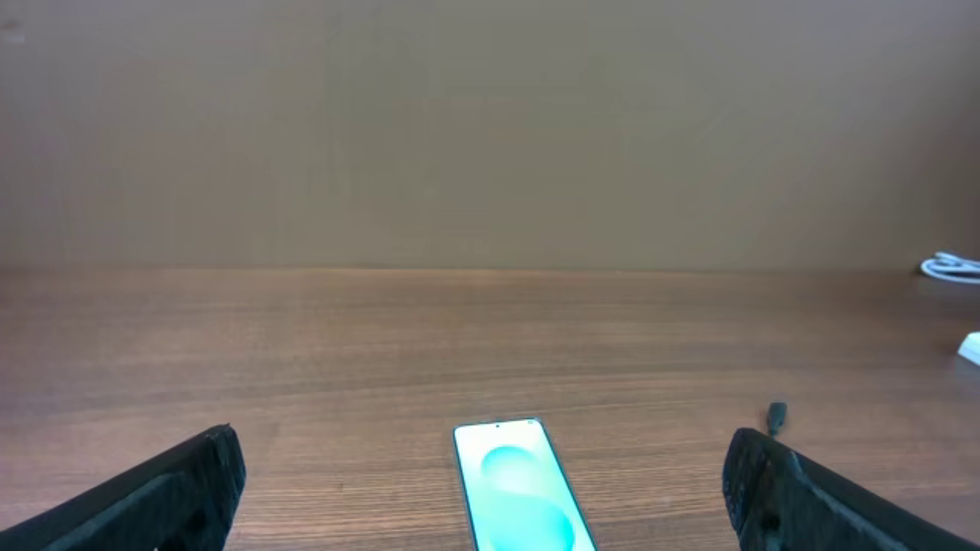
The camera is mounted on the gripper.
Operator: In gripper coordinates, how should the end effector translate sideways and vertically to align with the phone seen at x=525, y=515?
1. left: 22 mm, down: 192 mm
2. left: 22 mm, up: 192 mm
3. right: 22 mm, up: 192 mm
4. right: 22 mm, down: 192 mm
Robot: 4.
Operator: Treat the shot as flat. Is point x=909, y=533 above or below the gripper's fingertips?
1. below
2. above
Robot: 1.
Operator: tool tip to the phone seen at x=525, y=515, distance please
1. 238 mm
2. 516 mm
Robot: 1.
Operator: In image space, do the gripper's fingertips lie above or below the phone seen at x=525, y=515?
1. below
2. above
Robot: 2.
